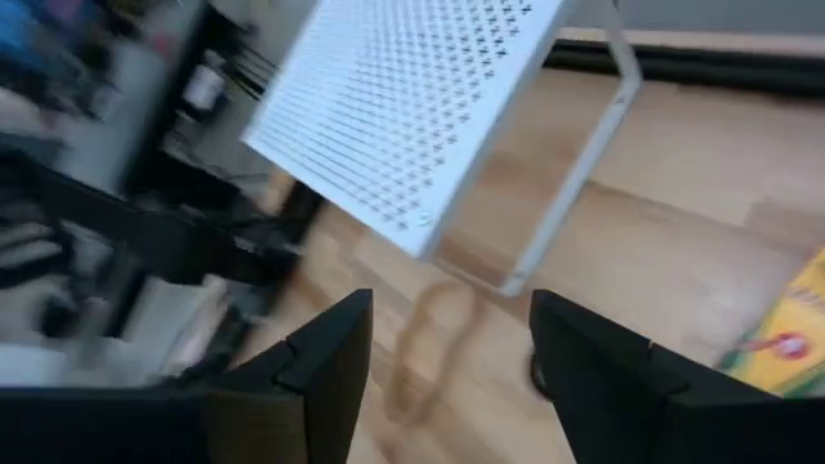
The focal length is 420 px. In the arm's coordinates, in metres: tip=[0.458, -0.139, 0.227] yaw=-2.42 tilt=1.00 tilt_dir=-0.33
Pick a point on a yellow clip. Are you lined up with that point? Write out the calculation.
Yellow clip: at (786, 339)
Spot straight below the gripper: (645, 388)
Gap right in the picture ≈ 0.079 m
Gap up in the picture ≈ 0.020 m
Picture right, in the arm's axes = (cos(yaw), sin(yaw)) = (cos(-2.42), sin(-2.42)) = (-0.751, -0.661)
Picture up, in the arm's axes = (-sin(yaw), cos(yaw)) = (0.661, -0.751)
Move = gap right · picture right + gap up · picture up = 0.079 · (-0.751, -0.661) + 0.020 · (0.661, -0.751) = (-0.046, -0.067) m
Target = tip + move = (0.458, -0.139) + (-0.046, -0.067) = (0.412, -0.206) m
Length of the move = √((-0.046)² + (-0.067)²) = 0.081 m
Lined up (within 0.02 m)? 0.081 ≥ 0.02, so no
